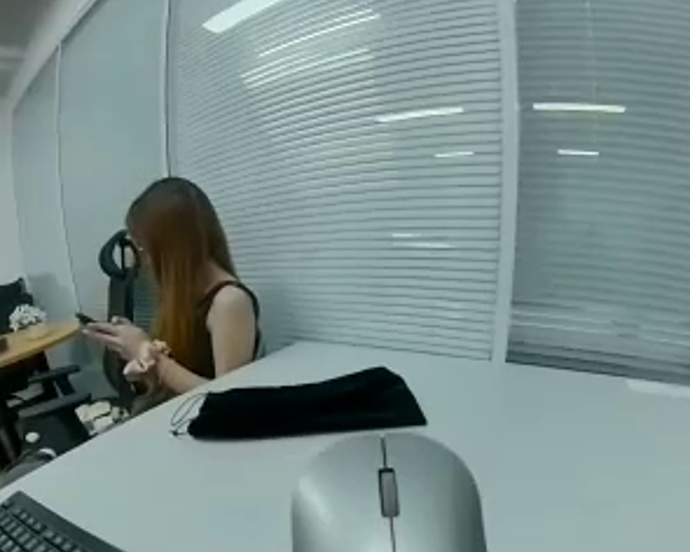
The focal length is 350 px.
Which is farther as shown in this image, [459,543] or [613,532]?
[613,532]

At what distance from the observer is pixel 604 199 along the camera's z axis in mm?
595

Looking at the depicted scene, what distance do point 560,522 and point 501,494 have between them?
0.225 ft

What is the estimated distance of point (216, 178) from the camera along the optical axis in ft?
3.602

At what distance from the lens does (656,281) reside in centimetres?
54.9

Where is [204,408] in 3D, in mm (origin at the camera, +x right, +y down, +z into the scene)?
(-219, 189, 501)

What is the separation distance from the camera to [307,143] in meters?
0.920

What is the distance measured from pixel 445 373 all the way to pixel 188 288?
608mm

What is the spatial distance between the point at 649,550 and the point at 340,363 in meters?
0.656

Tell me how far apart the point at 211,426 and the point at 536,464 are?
451 millimetres

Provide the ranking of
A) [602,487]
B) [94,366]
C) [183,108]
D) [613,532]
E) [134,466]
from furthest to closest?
1. [94,366]
2. [183,108]
3. [134,466]
4. [602,487]
5. [613,532]

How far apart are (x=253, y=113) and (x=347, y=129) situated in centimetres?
30.5

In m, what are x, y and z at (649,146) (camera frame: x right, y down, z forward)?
(0.543, -0.286, 0.540)

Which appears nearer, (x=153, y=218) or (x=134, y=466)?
(x=134, y=466)

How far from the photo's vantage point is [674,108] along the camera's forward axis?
506 millimetres

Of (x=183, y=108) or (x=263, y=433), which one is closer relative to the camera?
(x=263, y=433)

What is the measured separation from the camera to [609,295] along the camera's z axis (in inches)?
23.66

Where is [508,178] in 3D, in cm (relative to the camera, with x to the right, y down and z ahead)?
(31.3, -20.6, 67.7)

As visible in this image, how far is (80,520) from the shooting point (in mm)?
294

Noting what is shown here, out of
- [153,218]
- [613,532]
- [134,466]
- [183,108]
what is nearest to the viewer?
[613,532]

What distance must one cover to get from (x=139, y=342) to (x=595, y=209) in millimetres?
1012

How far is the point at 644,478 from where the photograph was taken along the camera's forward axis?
0.272m

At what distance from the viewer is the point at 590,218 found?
0.612 metres
